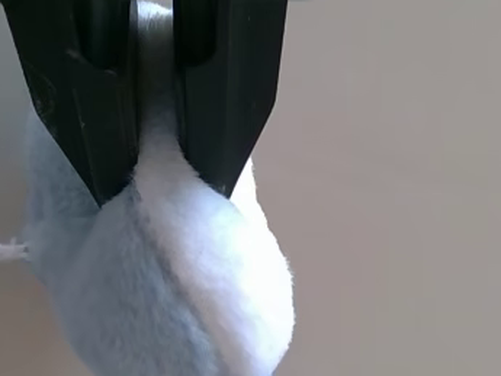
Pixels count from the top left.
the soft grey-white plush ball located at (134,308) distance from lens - 0.110 meters
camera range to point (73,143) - 0.094 meters
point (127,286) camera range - 0.110 meters
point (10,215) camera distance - 0.160 meters
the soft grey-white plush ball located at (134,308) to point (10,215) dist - 0.070 meters
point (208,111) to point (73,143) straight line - 0.024 meters
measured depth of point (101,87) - 0.084 meters
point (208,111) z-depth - 0.090 meters
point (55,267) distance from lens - 0.125 meters
